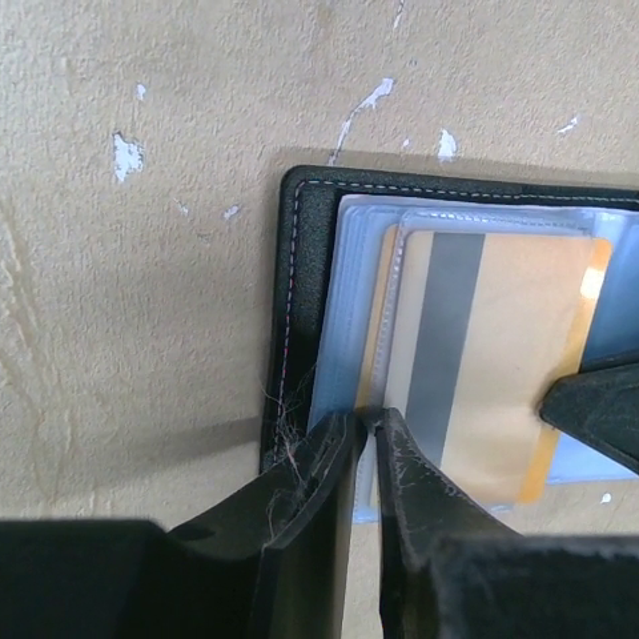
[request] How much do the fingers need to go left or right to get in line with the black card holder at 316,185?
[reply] 0.4 inches left
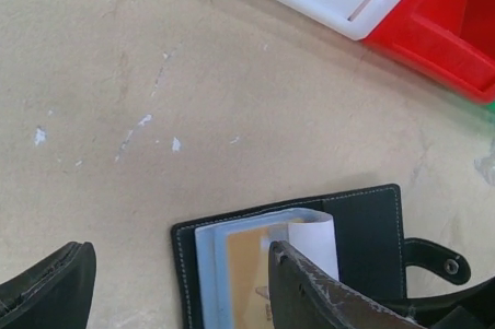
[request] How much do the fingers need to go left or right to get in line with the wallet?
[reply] 4.8 inches right
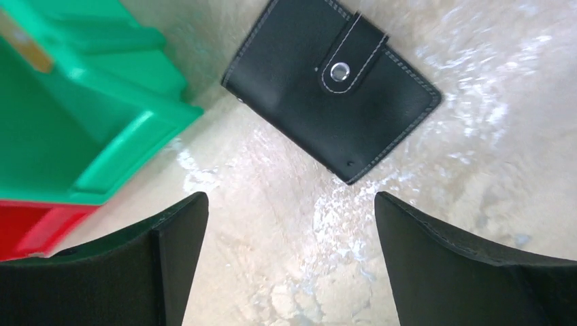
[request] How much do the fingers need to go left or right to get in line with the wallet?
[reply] 0.6 inches right
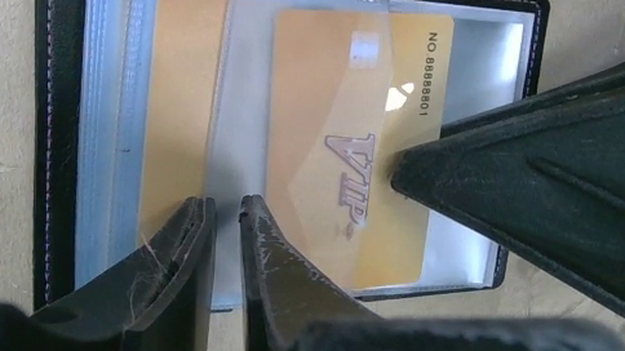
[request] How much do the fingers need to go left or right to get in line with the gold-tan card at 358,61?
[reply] 1.5 inches right
